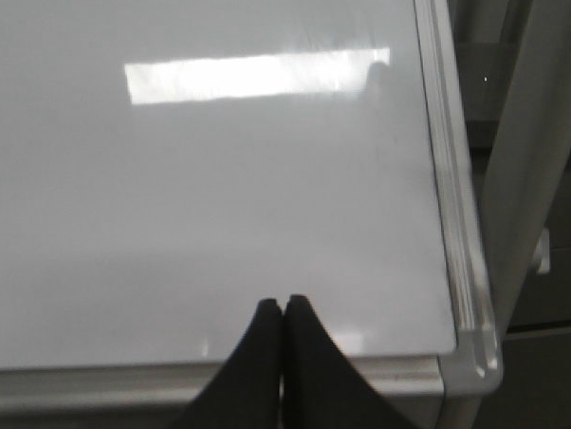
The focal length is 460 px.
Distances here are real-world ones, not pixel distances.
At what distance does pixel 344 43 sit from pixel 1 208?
0.199 meters

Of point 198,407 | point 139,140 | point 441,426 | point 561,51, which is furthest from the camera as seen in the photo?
point 441,426

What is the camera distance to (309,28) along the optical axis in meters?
0.265

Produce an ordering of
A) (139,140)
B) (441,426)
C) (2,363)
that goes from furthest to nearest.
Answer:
(441,426) > (139,140) > (2,363)

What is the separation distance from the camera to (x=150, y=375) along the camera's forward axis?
214 mm

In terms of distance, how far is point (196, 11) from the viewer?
25.9 cm

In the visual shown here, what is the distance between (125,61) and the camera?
250 millimetres

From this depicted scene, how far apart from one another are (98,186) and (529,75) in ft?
0.675

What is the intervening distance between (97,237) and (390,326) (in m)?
0.150

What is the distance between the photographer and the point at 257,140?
24.9 centimetres

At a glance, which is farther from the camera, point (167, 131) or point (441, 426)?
point (441, 426)

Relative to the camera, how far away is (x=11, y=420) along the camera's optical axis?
21.2 cm

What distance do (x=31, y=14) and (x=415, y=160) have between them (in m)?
0.221

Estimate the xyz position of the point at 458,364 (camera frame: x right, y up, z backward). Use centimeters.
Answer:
(8.3, -7.2, -22.5)

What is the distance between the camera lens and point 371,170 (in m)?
0.252

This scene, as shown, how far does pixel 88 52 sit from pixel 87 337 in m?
0.147

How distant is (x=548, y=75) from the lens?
187mm

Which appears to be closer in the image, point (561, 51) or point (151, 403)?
point (561, 51)

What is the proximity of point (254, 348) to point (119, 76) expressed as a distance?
206mm

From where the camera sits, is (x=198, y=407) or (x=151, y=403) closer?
(x=198, y=407)

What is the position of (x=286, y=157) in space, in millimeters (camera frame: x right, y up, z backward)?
(1, 31, -249)

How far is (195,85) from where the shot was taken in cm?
25.2

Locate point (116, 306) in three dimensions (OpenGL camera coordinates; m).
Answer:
(-0.080, -0.043, -0.221)
